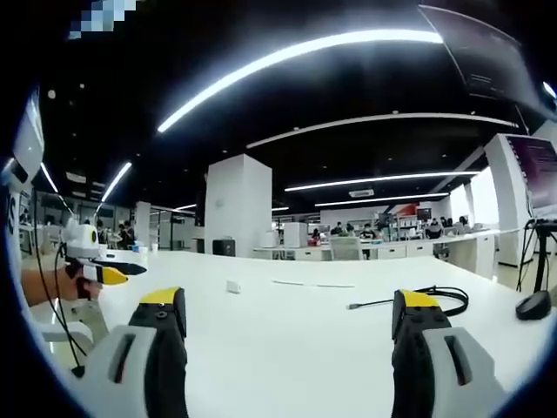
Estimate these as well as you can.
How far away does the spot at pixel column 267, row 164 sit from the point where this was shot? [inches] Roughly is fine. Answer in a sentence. The spot at pixel column 267, row 164 is at a depth of 169 inches.
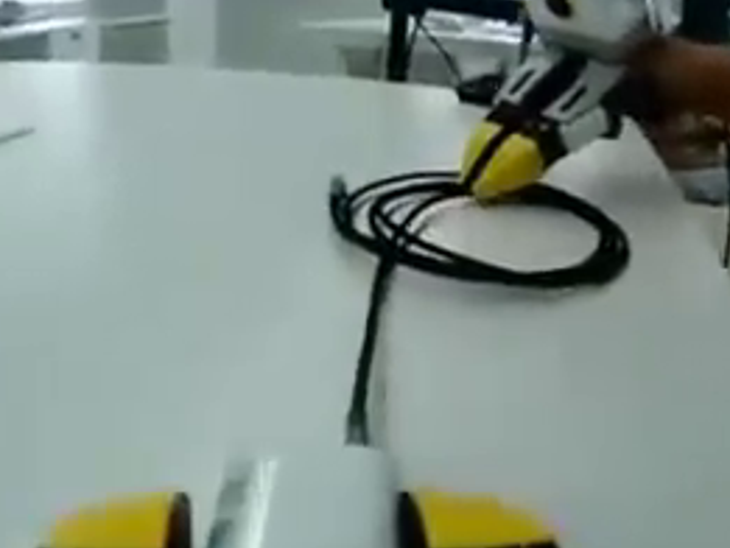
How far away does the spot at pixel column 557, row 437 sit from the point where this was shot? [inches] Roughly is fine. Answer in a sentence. The spot at pixel column 557, row 437 is at a depth of 7 inches.
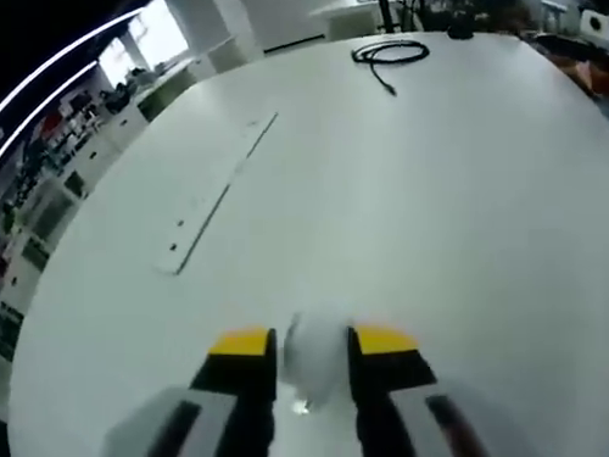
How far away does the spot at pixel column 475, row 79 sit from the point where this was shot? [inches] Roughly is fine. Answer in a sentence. The spot at pixel column 475, row 79 is at a depth of 12 inches.
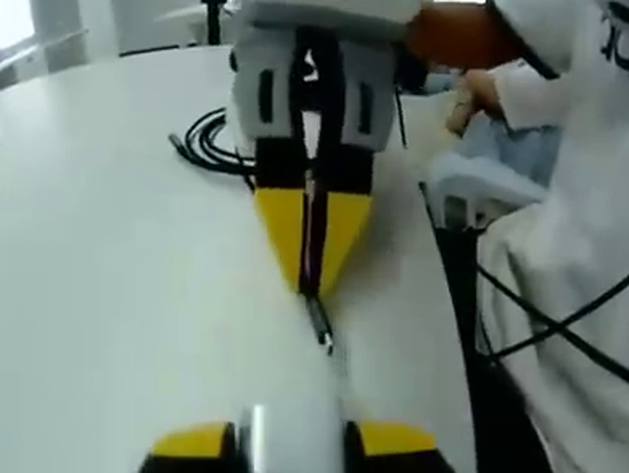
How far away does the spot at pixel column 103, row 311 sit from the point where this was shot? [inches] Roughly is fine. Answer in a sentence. The spot at pixel column 103, row 311 is at a depth of 6 inches.
